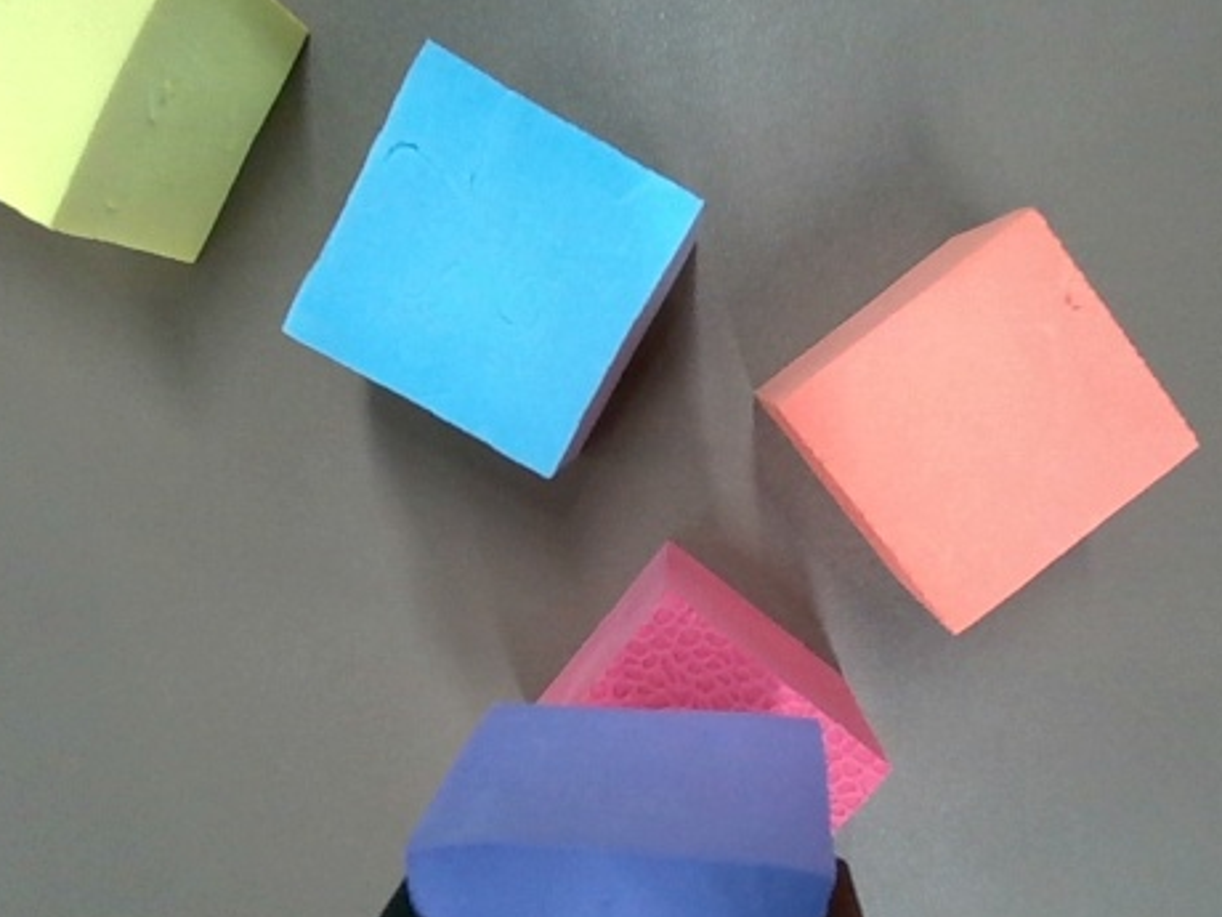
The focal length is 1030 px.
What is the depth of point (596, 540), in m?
0.265
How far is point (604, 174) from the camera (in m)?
0.193
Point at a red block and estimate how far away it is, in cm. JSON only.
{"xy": [715, 684], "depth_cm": 20.8}
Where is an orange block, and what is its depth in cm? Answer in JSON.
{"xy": [978, 415], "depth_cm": 20.1}
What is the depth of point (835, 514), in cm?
26.5
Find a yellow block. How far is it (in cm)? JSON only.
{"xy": [65, 57], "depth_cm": 18.6}
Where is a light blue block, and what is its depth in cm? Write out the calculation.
Position in the image: (492, 253)
Endpoints: (353, 184), (635, 343)
Apparent size = √((635 - 353)² + (343 - 184)²) = 324 px
Actual size ≈ 6.0 cm
Depth = focal length × actual size / apparent size = 1030 × 6.0 / 324 = 19.1 cm
